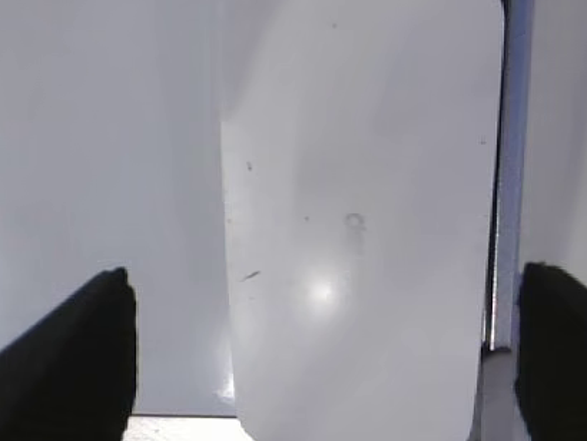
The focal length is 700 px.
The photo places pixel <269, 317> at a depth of 18 centimeters.
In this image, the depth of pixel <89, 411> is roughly 10 centimeters.
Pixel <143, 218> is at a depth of 21 centimeters.
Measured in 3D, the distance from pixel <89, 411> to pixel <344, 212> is 8 centimeters.
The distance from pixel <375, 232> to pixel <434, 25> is 5 centimeters.
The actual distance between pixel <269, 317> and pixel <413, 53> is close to 8 centimeters.
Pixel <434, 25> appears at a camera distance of 16 centimeters.
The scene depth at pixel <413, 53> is 16 centimeters.
